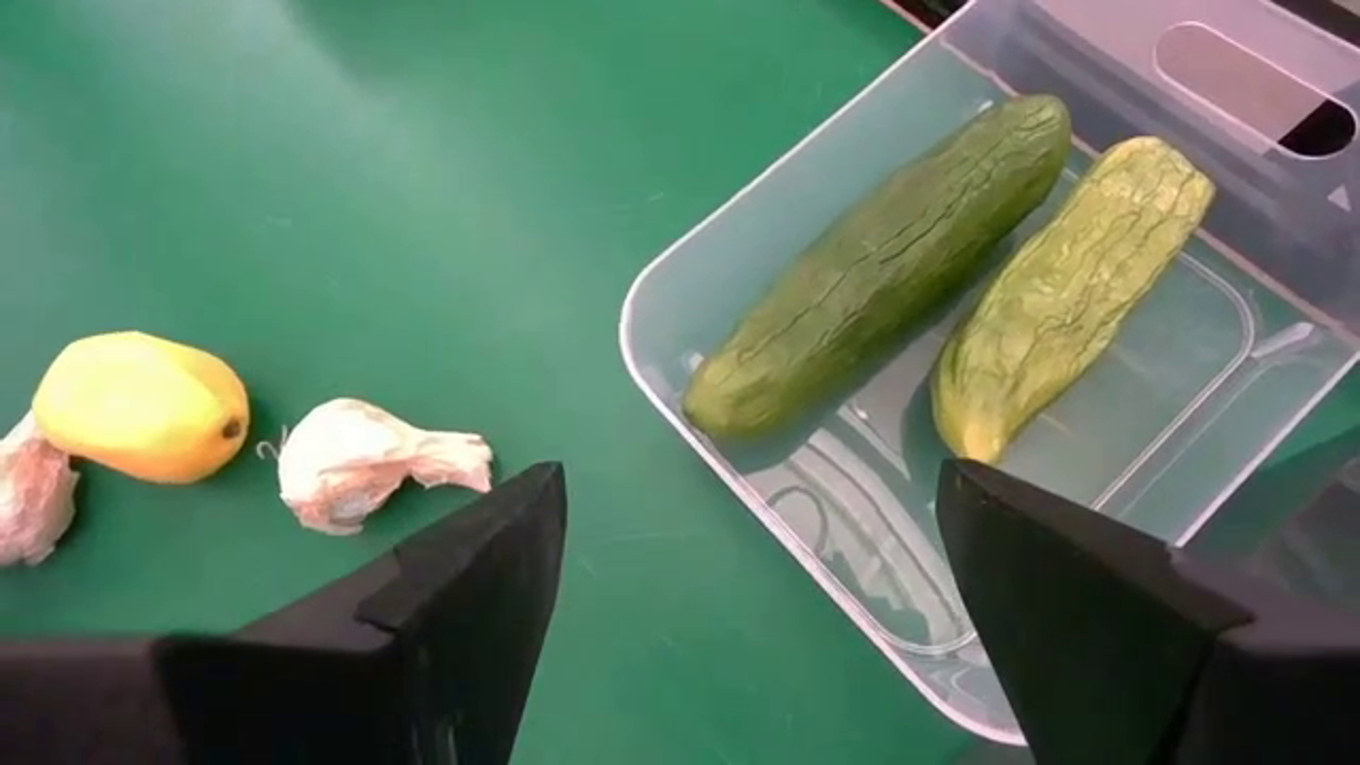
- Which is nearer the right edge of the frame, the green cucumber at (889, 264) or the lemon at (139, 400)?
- The green cucumber.
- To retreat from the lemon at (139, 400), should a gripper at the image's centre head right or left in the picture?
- Right.
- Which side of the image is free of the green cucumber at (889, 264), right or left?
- Left.
